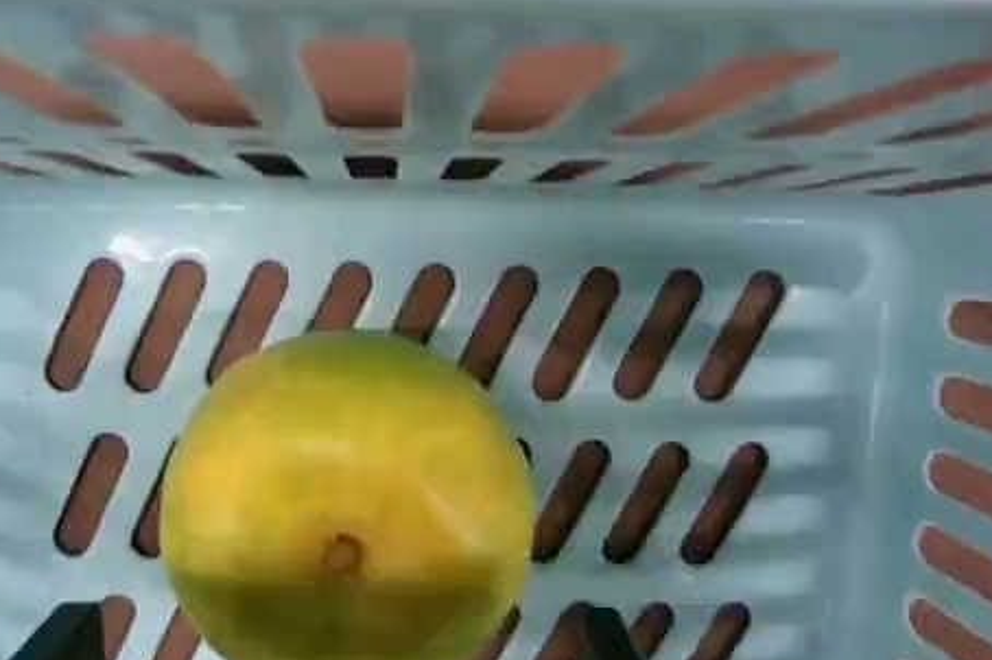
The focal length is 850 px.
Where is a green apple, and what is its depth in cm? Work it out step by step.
Position in the image: (350, 519)
Endpoints: (194, 409), (498, 626)
Apparent size = √((498 - 194)² + (626 - 409)²) = 374 px
Real size ≈ 7.9 cm
Distance from the camera = focal length · real size / apparent size = 850 · 7.9 / 374 = 18.0 cm
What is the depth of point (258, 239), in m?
0.221
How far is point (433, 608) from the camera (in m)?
0.171
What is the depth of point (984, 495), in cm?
19.5
